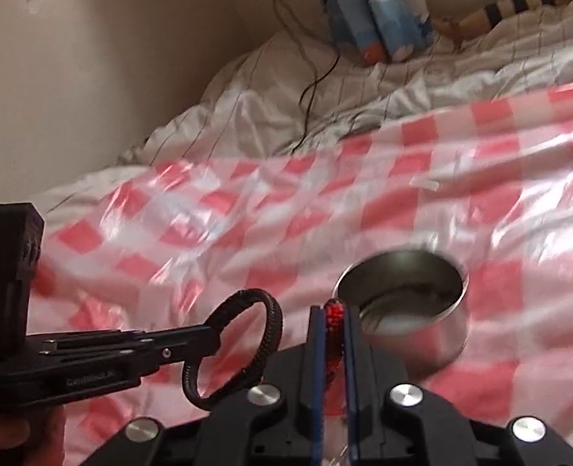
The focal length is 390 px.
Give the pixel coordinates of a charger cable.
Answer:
(320,72)

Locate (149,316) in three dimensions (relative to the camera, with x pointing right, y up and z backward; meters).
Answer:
(-0.169, -0.101, -0.450)

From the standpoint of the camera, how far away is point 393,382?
85mm

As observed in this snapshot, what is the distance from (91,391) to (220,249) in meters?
0.363

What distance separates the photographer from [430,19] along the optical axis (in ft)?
2.596

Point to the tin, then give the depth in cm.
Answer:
(406,307), 29.9 cm

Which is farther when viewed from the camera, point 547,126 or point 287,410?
point 547,126

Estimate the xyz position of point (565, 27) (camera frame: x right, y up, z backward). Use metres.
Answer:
(0.538, 0.410, -0.546)

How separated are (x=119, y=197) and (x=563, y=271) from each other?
0.588 metres

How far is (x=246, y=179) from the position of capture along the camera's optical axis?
0.688 m

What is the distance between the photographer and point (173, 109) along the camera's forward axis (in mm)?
995

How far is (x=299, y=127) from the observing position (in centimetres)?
84.0

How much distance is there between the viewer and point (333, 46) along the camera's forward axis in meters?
0.893

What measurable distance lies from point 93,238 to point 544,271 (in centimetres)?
53.9

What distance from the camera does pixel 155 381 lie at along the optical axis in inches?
14.87

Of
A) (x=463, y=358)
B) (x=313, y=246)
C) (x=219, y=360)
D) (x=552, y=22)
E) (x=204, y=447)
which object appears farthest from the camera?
(x=552, y=22)

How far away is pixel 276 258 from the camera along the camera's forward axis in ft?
1.388

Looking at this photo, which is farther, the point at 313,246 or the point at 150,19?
the point at 150,19

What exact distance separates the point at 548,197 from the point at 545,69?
1.145 ft

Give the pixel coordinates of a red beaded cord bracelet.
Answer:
(333,339)
